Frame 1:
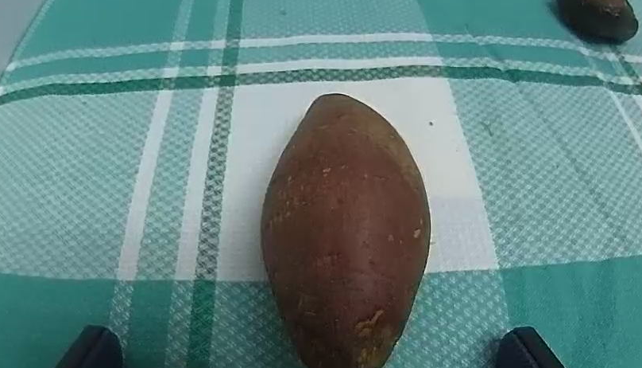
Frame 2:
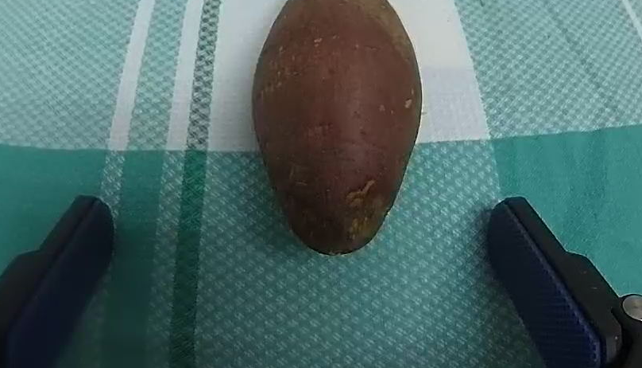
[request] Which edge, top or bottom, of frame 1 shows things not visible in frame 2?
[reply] top
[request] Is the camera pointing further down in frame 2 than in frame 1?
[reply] yes
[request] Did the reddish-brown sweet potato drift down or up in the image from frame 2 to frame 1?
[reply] down
